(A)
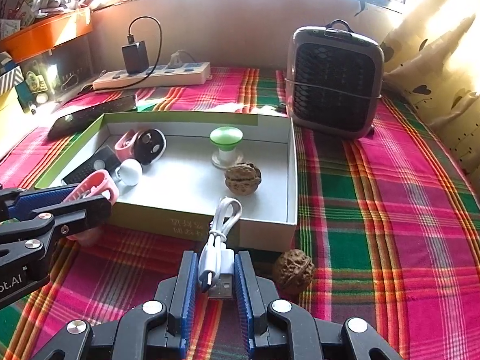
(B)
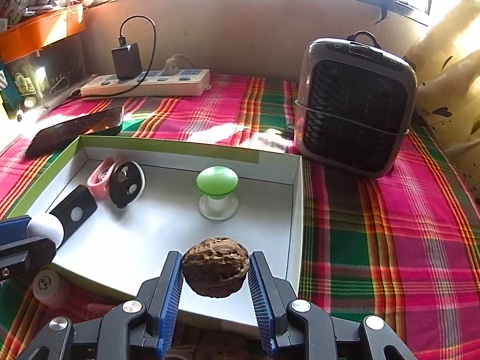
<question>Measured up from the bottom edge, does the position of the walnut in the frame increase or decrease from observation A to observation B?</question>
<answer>decrease</answer>
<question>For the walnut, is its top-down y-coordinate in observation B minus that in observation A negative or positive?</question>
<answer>positive</answer>
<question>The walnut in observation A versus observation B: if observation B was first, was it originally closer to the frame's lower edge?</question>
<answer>yes</answer>
